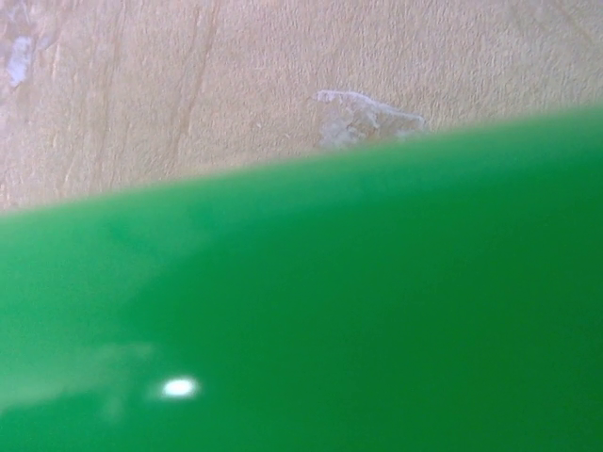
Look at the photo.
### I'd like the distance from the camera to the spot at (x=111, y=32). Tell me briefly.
The spot at (x=111, y=32) lies at roughly 10.9 centimeters from the camera.

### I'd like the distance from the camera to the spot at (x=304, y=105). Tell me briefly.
The spot at (x=304, y=105) lies at roughly 10.3 centimeters from the camera.

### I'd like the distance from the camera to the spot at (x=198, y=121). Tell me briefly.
The spot at (x=198, y=121) lies at roughly 11.0 centimeters from the camera.

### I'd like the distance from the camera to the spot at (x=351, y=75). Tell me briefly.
The spot at (x=351, y=75) lies at roughly 9.8 centimeters from the camera.

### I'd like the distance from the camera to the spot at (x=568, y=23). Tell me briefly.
The spot at (x=568, y=23) lies at roughly 8.8 centimeters from the camera.

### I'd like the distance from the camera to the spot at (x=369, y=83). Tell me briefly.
The spot at (x=369, y=83) lies at roughly 9.8 centimeters from the camera.

